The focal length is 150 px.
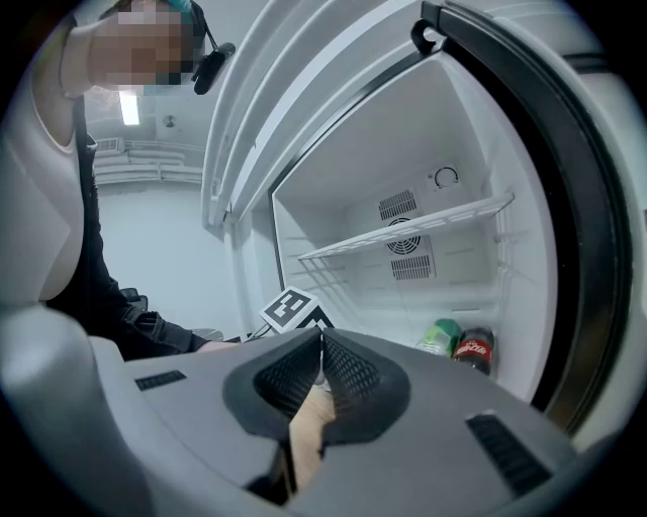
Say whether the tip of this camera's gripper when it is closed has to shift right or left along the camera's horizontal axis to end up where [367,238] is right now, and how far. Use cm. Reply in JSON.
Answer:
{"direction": "right", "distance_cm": 6.6}

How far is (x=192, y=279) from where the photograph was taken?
5.760ft

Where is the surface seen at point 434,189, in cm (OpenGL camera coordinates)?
(22.1, 13.4, -25.5)

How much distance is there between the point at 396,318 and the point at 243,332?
7.283ft

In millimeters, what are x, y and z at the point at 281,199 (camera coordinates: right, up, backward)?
(-101, 131, -337)

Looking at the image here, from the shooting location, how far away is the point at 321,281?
1.222 feet

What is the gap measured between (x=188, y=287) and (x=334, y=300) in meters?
2.358

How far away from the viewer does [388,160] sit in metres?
0.244

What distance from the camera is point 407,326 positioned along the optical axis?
1.052ft

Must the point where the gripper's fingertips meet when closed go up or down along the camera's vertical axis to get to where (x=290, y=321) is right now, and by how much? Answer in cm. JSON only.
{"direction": "down", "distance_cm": 2.2}

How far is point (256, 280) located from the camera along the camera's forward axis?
1643 mm

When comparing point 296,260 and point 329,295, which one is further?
point 329,295

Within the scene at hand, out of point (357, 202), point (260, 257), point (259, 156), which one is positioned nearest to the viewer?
point (357, 202)

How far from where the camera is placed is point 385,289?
36.3cm

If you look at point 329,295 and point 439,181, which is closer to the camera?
point 439,181

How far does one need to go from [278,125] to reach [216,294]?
2.242 meters

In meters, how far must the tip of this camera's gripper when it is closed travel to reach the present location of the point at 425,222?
0.152

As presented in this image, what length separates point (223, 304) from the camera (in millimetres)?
1986

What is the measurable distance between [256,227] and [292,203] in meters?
1.492

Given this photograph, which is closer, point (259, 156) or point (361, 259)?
point (361, 259)

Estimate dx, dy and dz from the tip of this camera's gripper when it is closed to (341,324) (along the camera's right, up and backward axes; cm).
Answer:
(5.1, -13.2, -27.9)

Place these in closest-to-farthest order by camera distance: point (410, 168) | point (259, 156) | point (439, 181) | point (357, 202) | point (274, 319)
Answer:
1. point (274, 319)
2. point (439, 181)
3. point (410, 168)
4. point (357, 202)
5. point (259, 156)

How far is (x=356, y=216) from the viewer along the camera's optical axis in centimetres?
40.9

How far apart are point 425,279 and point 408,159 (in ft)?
0.807

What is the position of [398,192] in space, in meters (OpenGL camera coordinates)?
(0.168, 0.144, -0.313)

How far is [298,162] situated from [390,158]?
167 millimetres

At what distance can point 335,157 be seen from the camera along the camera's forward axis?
0.756 feet
